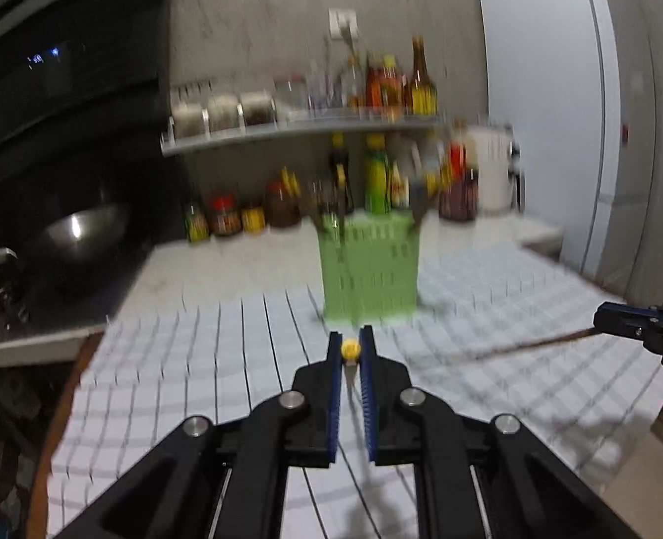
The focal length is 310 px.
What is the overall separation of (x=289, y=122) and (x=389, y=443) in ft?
2.505

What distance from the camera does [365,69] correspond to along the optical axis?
2.450 ft

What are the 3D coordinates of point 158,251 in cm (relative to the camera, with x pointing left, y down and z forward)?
(50.8, -5.1, 79.3)

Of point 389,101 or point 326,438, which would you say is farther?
point 389,101

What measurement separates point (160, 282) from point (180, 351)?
291 millimetres

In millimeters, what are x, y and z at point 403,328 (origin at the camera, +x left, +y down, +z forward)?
(-101, 83, 416)

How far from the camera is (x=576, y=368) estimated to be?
28.2 cm

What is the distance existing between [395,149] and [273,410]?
89.7cm

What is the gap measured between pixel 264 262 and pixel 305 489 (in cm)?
51.2

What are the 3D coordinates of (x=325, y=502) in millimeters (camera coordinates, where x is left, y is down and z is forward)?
(8, 196, 203)

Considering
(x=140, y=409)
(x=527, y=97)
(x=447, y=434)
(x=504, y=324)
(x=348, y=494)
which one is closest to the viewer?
(x=447, y=434)

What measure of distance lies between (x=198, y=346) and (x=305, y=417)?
38.2 centimetres

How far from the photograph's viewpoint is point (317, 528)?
180 mm

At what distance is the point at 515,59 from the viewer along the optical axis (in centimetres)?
70.6

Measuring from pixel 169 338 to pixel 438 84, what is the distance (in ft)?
3.459

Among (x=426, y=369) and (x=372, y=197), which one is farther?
(x=372, y=197)

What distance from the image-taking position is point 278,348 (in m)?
0.395

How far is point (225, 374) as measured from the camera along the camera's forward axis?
1.151 ft

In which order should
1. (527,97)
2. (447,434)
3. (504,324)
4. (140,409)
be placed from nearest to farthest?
(447,434) → (140,409) → (504,324) → (527,97)

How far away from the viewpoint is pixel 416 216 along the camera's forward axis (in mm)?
368

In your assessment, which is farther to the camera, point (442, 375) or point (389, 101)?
point (389, 101)

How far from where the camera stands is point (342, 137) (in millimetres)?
827

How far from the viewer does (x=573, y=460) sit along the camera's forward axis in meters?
0.181
